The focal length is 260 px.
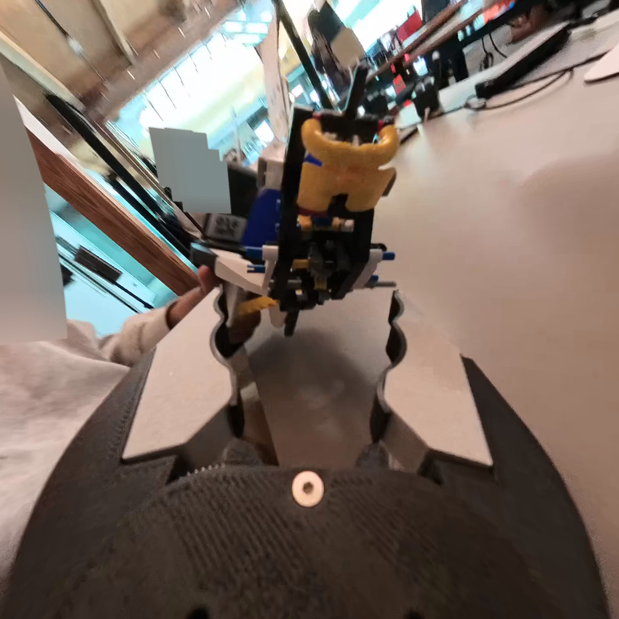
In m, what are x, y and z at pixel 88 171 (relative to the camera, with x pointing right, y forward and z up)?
(-3.967, 4.661, 2.485)

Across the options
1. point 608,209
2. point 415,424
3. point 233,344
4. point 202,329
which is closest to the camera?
point 415,424

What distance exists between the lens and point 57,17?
10.757ft

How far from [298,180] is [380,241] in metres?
0.235

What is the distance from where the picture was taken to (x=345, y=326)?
259mm

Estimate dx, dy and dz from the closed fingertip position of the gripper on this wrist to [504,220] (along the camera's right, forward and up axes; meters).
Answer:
(0.173, 0.079, 0.065)

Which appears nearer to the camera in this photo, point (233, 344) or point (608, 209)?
point (608, 209)

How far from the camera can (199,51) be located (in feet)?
16.177

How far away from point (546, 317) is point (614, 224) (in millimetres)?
84

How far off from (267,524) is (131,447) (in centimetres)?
3.8

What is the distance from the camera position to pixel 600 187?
0.197 m

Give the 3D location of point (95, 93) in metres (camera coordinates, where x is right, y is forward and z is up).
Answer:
(-3.742, 4.550, 3.787)

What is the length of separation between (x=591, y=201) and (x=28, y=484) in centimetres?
40.5

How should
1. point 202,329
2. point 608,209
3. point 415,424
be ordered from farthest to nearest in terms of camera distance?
point 608,209
point 202,329
point 415,424

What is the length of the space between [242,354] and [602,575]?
1.096 ft

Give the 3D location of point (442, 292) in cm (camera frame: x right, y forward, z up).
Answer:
(11.1, 21.6, 1.4)

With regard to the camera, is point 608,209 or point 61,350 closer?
point 608,209

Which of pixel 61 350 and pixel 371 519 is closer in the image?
pixel 371 519

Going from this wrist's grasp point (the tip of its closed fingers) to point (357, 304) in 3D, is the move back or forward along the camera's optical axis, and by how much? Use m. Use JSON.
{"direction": "forward", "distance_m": 0.119}

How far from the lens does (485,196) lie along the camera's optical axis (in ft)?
0.893

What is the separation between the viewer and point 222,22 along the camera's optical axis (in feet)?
15.572

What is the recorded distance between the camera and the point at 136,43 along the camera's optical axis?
446.7 cm

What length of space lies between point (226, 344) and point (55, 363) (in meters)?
0.208

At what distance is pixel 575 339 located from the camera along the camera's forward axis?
14.0cm

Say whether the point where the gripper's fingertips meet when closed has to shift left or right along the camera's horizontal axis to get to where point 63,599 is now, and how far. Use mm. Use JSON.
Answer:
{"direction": "left", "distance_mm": 37}

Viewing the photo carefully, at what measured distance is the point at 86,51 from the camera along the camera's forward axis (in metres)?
3.999

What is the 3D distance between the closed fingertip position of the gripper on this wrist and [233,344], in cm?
18.8
